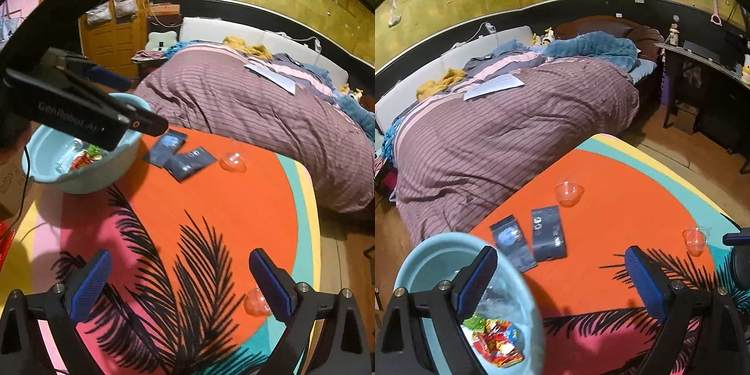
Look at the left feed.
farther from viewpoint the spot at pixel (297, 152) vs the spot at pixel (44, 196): the spot at pixel (297, 152)
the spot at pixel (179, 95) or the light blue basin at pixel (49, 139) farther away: the spot at pixel (179, 95)
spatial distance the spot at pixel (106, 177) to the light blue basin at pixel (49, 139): 8.1 inches
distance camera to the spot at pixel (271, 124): 21.8 inches
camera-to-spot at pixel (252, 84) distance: 21.8 inches
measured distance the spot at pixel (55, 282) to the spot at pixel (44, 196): 7.3 inches
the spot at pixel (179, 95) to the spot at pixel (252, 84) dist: 11.0 inches
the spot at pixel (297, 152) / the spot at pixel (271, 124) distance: 5.5 inches
